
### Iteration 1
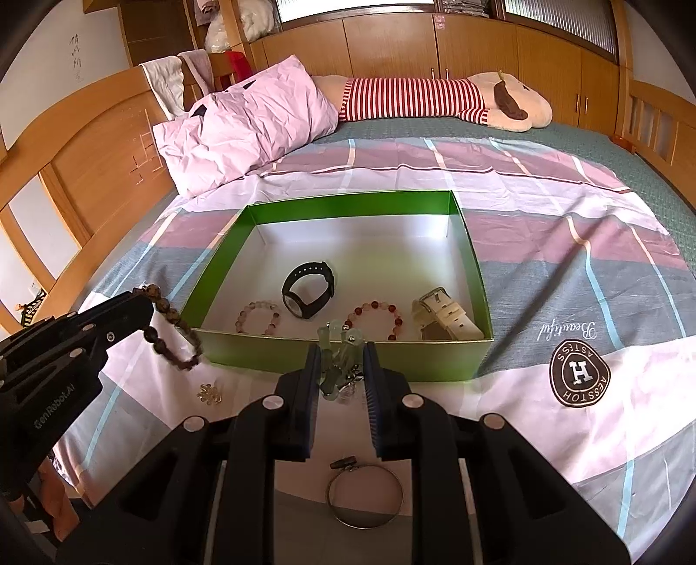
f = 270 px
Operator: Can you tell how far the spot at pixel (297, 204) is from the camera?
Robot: 33.8 centimetres.
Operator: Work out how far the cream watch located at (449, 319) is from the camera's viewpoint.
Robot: 19.2 centimetres.

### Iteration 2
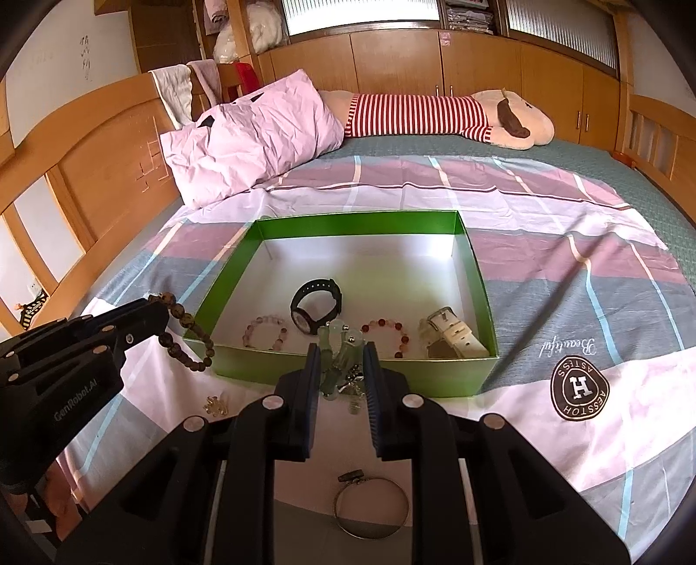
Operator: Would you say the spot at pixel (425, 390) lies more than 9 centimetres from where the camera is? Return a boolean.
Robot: True
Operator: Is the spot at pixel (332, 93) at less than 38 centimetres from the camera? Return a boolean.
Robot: False
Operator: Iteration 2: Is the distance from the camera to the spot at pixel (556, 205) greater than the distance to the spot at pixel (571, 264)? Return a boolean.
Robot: True

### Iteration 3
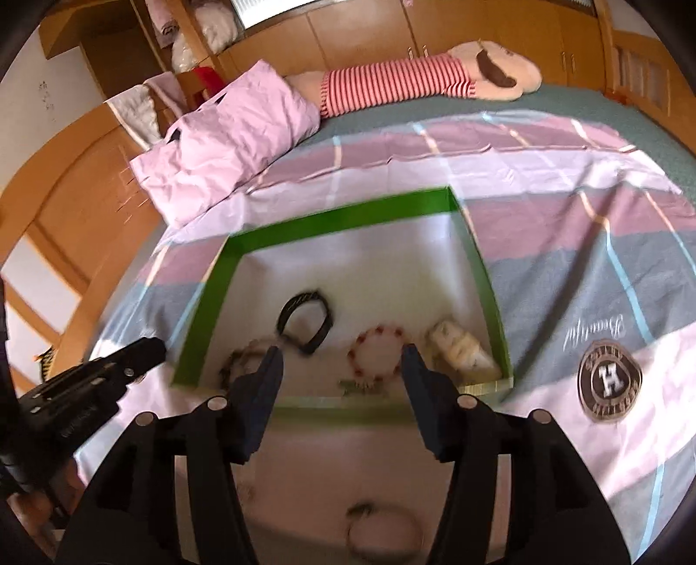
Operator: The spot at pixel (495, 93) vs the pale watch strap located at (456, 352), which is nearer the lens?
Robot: The pale watch strap located at (456, 352).
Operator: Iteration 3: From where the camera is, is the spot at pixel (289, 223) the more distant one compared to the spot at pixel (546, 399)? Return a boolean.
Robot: True
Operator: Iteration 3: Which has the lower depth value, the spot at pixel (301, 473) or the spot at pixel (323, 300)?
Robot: The spot at pixel (301, 473).
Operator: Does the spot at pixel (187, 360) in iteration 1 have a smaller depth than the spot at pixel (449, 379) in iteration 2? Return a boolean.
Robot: False
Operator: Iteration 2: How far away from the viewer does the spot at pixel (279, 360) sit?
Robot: 20.7 centimetres.
